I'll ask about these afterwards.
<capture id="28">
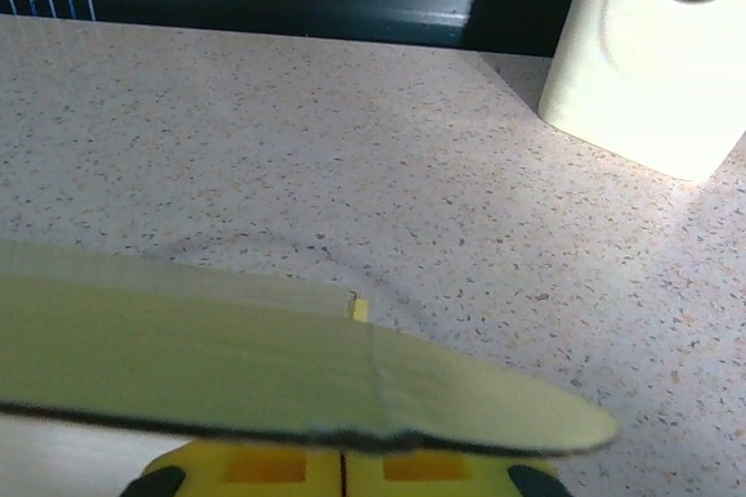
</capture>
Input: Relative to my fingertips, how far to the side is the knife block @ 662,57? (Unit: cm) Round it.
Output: right: 18
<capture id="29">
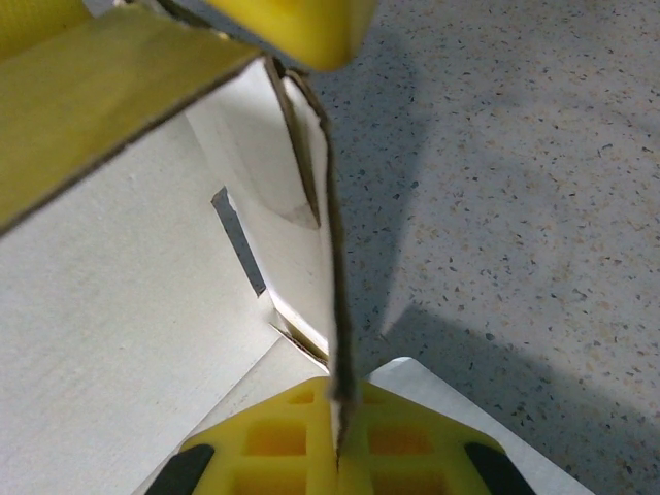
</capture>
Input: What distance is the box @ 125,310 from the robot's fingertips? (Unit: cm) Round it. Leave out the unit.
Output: 5
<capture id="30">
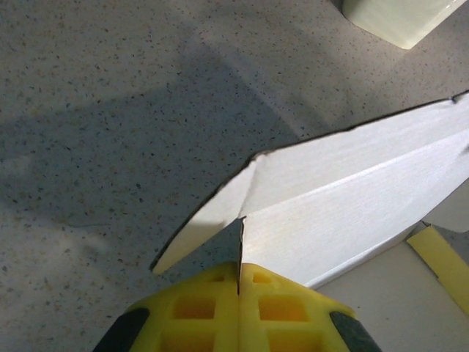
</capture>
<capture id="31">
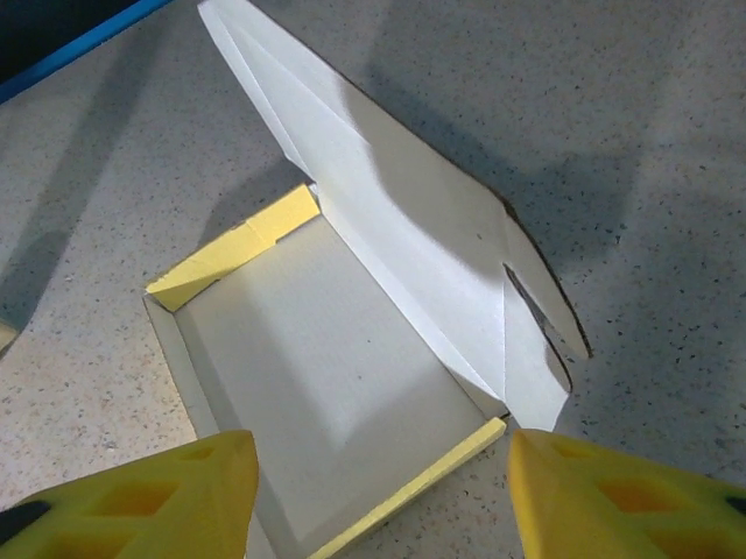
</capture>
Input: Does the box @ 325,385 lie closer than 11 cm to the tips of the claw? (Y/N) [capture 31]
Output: N
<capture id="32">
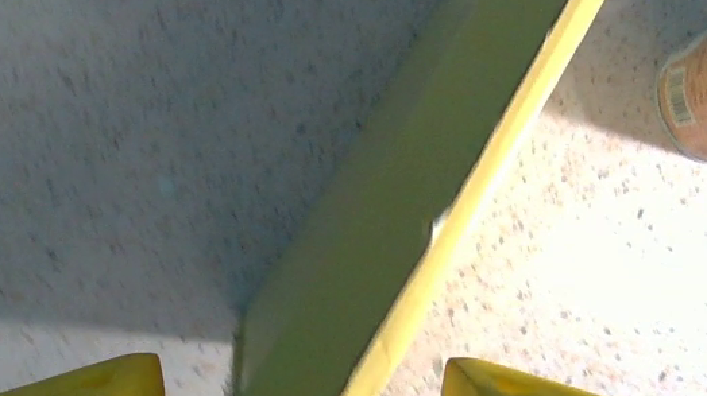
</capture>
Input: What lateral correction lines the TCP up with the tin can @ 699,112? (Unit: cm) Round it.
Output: right: 19
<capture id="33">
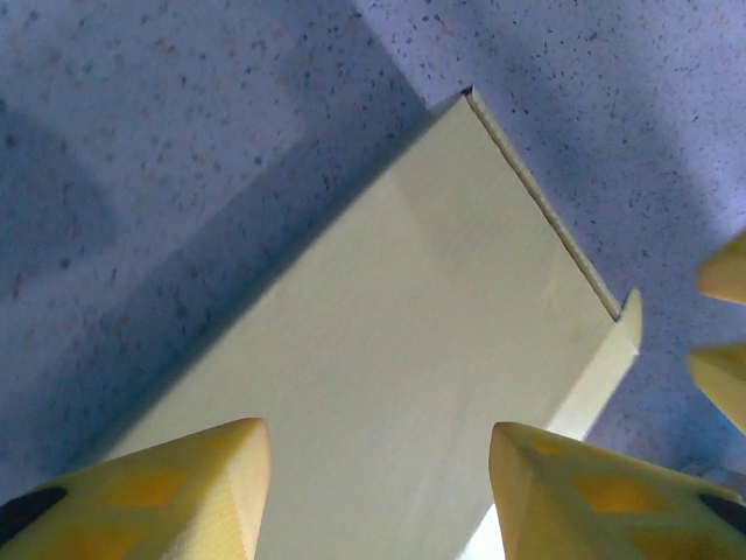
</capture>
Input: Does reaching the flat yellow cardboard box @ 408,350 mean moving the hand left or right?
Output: right
